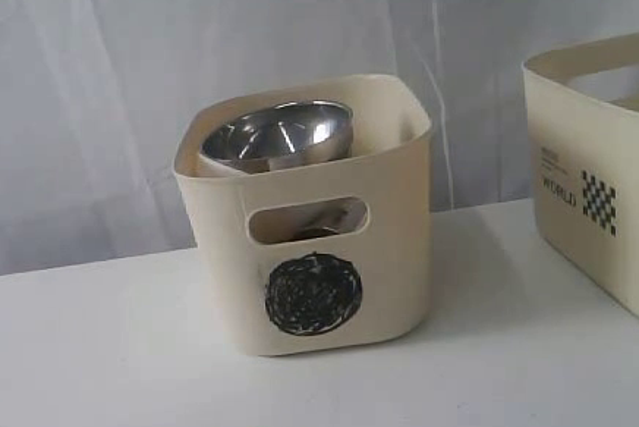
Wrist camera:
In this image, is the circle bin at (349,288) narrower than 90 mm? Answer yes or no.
No.
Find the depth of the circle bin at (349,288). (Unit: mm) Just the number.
484
